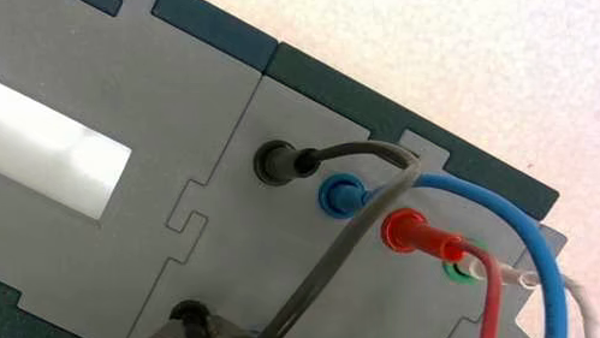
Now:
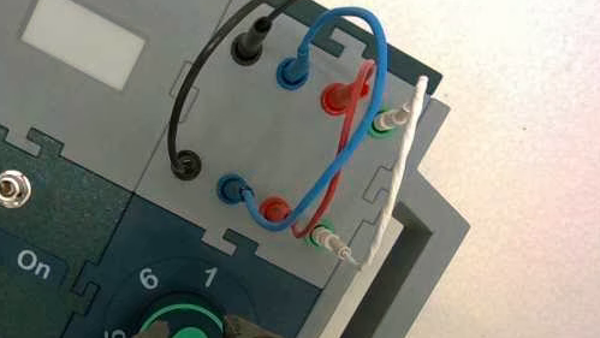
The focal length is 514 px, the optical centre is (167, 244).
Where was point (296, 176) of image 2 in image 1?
[344, 332]
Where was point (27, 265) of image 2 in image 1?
out of view
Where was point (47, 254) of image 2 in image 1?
out of view
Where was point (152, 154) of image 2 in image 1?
[142, 307]
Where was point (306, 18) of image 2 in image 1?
[364, 117]
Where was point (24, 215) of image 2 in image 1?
out of view
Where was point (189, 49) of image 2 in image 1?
[194, 163]
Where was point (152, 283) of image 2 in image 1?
out of view
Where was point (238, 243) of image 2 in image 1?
out of view
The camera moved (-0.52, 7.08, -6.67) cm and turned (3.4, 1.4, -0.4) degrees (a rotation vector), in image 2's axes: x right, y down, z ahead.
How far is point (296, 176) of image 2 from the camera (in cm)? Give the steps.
In image 1: (344, 332)
Lens distortion: small
With the camera's turn undone = (344, 332) rotated by (-3.4, -1.4, 0.4) degrees = (331, 364)
Shift in y = 364 - 176 = 188 px
Pixels from centre = 364 - 244 = 120 px
Depth = (focal length * move down - pixels from centre * move ahead) / shift = (514 * 7.08 - 120 * (-6.67)) / 188 = (3639.12 - (-800.4)) / 188 = 4439.52 / 188 = 23.6 cm
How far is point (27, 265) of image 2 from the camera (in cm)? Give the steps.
In image 1: out of view, so can't triangulate
Estimated depth: about 24.0 cm
